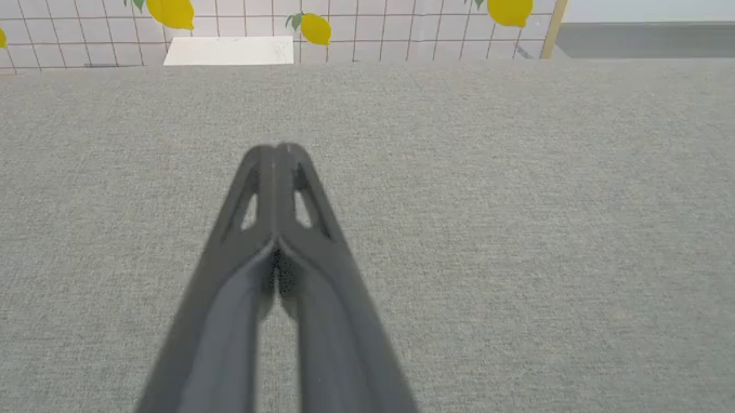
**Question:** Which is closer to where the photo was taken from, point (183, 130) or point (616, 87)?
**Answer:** point (183, 130)

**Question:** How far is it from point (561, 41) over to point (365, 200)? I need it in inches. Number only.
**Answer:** 38.1

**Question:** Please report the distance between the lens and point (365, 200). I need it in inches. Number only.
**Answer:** 11.7

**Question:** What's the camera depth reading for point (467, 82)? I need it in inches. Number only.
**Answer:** 16.0

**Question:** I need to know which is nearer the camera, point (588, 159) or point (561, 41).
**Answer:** point (588, 159)

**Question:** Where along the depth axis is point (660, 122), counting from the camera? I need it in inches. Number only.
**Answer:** 14.8

